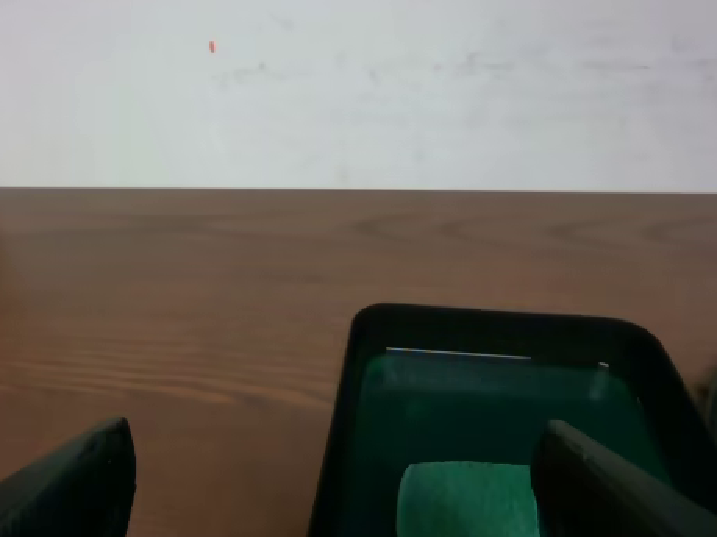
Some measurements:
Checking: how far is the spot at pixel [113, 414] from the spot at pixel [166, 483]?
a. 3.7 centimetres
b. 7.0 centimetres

b. 7.0 centimetres

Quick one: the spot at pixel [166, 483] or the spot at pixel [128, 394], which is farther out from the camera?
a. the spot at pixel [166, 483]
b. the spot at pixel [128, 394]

b. the spot at pixel [128, 394]

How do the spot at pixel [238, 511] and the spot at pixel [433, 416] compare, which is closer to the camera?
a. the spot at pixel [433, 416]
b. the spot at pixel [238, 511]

b. the spot at pixel [238, 511]

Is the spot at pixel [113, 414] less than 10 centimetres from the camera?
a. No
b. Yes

a. No

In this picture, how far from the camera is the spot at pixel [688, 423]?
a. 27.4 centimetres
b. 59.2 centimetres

a. 27.4 centimetres

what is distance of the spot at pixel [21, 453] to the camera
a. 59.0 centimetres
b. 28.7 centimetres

b. 28.7 centimetres

